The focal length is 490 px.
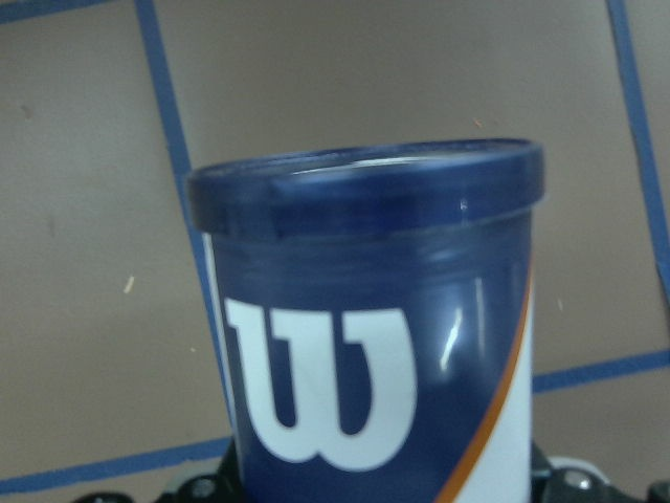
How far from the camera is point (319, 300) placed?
104mm

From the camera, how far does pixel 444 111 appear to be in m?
0.253

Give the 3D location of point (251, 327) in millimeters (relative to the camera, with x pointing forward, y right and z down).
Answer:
(113, -20, 17)

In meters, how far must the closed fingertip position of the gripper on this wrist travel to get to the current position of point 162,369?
0.144

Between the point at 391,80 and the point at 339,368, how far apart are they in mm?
188

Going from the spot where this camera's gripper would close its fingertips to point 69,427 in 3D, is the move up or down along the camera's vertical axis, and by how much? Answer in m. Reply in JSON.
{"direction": "down", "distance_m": 0.036}

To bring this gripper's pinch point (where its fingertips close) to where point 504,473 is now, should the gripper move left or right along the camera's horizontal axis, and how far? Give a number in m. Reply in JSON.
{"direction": "right", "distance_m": 0.029}

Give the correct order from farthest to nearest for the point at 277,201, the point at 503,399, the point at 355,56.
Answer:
1. the point at 355,56
2. the point at 503,399
3. the point at 277,201

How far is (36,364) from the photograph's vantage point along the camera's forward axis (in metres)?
0.258

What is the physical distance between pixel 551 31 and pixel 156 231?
230mm

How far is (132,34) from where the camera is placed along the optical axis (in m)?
0.250

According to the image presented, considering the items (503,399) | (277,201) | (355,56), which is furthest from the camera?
(355,56)

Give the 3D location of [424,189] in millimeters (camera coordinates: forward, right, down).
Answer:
(104, 19, -14)

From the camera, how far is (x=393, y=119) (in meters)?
0.253

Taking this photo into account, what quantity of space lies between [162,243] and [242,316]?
15.8 cm

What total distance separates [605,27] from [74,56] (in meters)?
0.276

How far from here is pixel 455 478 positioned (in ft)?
0.372

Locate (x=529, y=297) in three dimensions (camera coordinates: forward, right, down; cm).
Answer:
(19.5, 7.8, 1.8)

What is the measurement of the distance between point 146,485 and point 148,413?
4.0cm

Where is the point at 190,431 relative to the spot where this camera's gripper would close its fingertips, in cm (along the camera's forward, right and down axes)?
(10.0, -9.1, 3.8)

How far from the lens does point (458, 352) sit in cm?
11.5

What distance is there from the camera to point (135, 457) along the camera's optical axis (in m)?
0.261

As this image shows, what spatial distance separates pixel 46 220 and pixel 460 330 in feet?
0.758

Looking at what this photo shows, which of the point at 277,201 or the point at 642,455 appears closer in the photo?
the point at 277,201

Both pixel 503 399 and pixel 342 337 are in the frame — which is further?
pixel 503 399

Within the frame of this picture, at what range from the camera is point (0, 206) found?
0.834ft

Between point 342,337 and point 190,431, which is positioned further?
point 190,431
